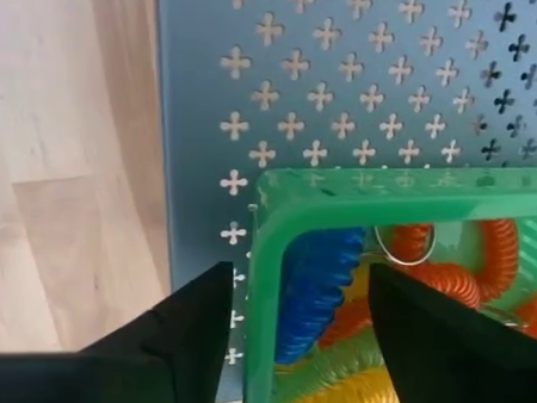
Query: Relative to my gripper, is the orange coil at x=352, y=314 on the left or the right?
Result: right
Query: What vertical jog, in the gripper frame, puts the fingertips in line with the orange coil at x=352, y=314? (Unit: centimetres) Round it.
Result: 3 cm down
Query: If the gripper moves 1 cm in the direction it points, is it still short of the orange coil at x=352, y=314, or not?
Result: yes
